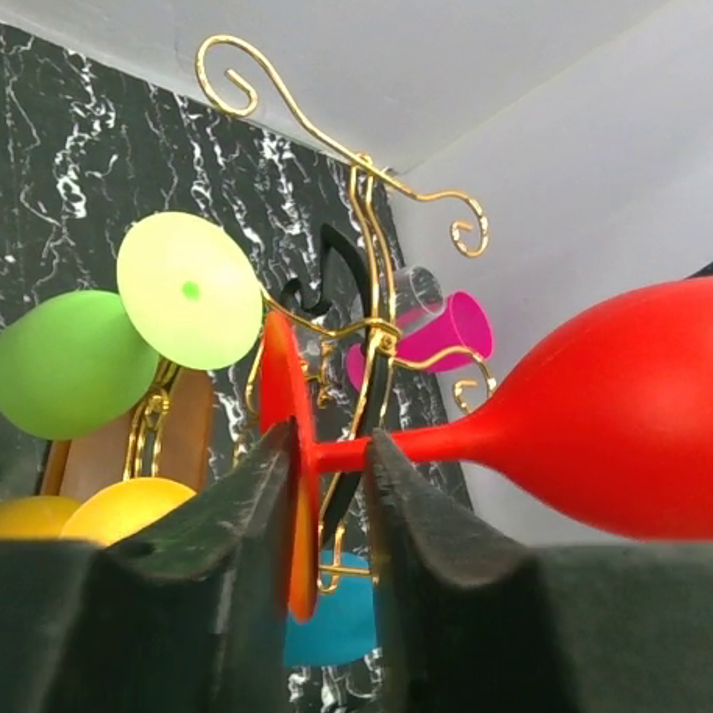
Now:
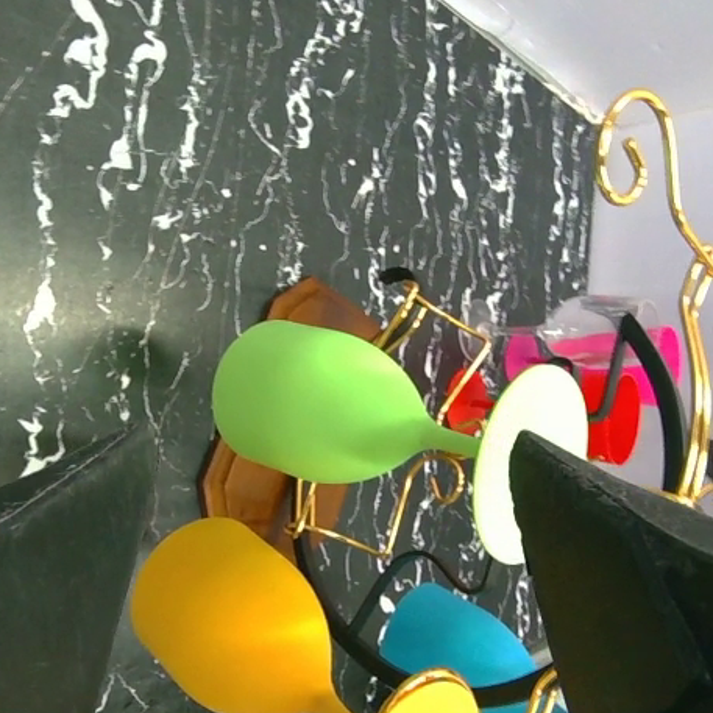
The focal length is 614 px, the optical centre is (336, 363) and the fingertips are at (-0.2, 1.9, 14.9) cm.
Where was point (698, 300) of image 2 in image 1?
[365, 195]
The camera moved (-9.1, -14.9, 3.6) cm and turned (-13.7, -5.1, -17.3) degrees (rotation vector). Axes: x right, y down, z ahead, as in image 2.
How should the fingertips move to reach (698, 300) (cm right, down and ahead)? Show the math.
Match in image 1: (365, 195)
Lens distortion: small
Without the rotation = (365, 195) rotated by (13.7, 5.1, 17.3) degrees = (503, 49)
Disparity in y = 49 - 300 = -251 px
Pixels from centre = 49 - 363 = -314 px
Depth = (focal length * move down - pixels from centre * move ahead) / disparity = (614 * (-14.9) - (-314) * 3.6) / (-251) = (-9148.6 - (-1130.4)) / (-251) = -8018.2 / (-251) = 31.9 cm
Right of the camera: about 19.0 cm
Down from the camera: about -3.3 cm
From the fingertips = (right, down, depth) - fingertips = (19.0, -3.3, 31.9) - (-0.2, 1.9, 14.9) = (19.2, -5.2, 17.0) cm
Is that point where the fingertips would close? no
